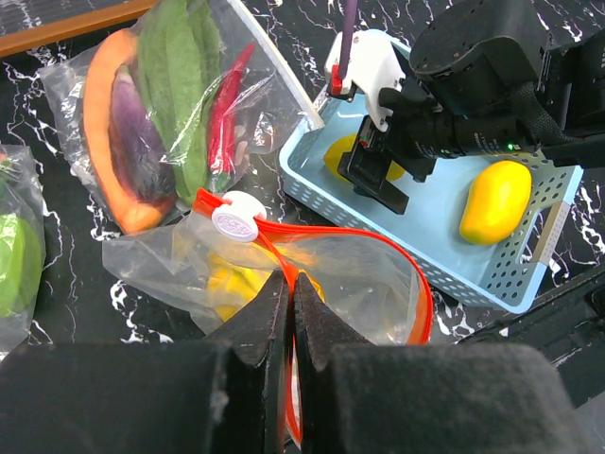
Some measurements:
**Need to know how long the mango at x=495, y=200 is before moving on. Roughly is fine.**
11 centimeters.

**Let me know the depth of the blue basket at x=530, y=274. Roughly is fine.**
38 centimeters.

